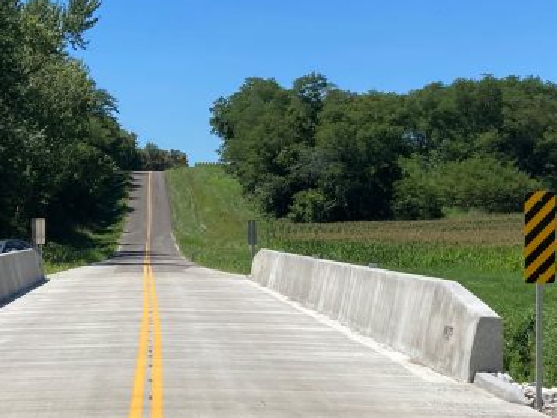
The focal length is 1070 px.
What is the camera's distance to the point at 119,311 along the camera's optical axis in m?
23.2

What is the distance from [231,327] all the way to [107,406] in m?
9.50

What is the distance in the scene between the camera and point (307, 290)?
26451mm

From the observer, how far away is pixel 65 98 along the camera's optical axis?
7171 cm

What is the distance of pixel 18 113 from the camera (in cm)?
5993

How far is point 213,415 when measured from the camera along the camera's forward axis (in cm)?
1041

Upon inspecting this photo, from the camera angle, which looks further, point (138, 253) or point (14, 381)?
point (138, 253)

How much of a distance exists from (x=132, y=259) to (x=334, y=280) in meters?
44.7

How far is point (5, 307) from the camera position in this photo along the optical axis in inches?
987

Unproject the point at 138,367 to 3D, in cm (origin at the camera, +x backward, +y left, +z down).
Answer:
(-1377, 181, 206)

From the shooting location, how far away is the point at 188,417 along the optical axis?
33.7ft

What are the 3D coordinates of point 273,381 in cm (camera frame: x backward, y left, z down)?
(-1297, 6, 208)

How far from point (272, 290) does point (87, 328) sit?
13.3 metres

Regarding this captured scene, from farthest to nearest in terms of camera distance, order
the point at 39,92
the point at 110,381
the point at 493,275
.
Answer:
the point at 39,92 > the point at 493,275 > the point at 110,381

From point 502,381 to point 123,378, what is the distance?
4368mm

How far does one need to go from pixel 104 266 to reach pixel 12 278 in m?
23.8

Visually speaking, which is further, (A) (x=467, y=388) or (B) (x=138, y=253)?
(B) (x=138, y=253)

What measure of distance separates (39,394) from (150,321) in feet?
30.8

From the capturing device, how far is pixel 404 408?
36.8 ft

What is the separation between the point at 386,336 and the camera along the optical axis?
57.3 feet

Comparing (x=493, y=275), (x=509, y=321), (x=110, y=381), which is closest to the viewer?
(x=110, y=381)

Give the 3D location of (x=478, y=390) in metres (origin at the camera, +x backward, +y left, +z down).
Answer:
(-12.61, -2.27, 2.08)

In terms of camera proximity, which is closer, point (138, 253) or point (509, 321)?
point (509, 321)
